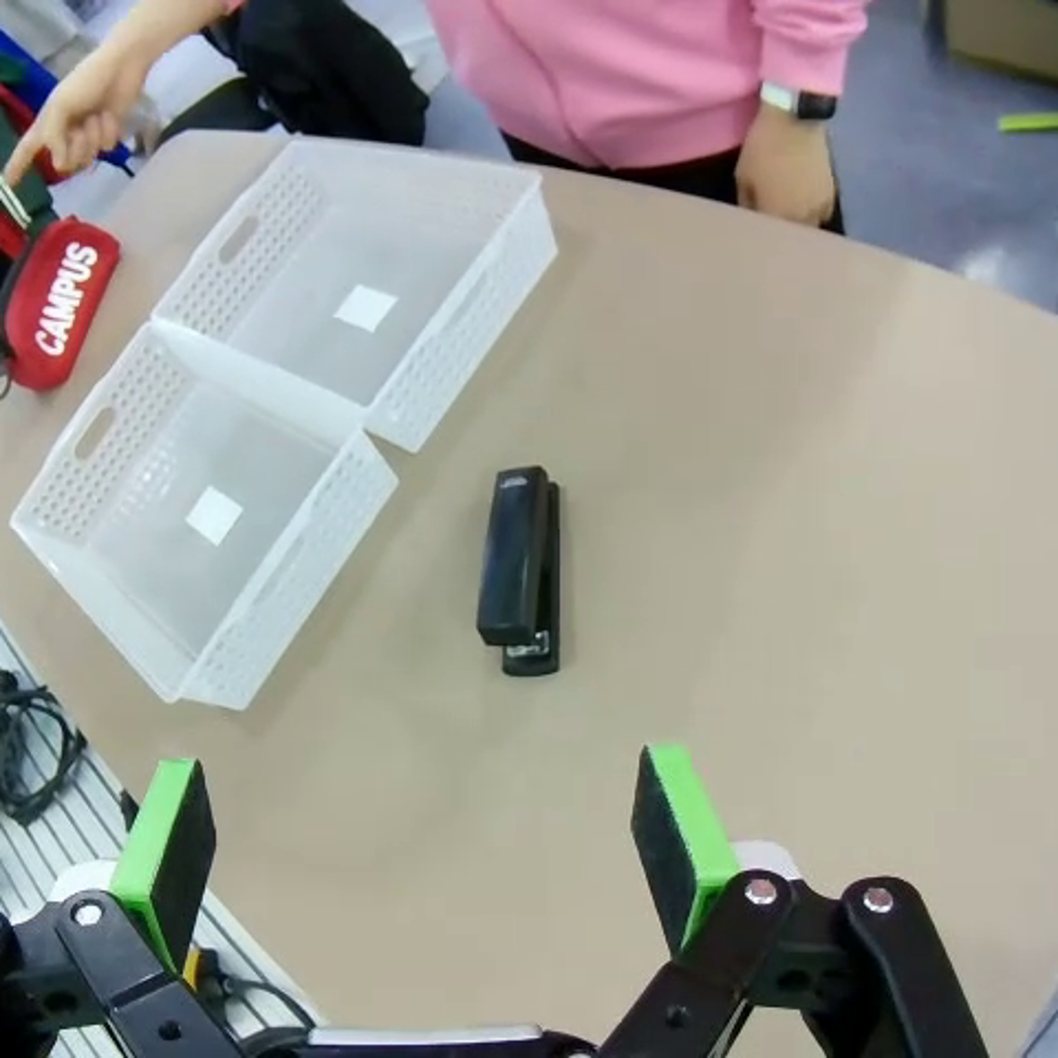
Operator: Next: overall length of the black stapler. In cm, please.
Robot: 11.9
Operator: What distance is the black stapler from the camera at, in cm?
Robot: 42.2
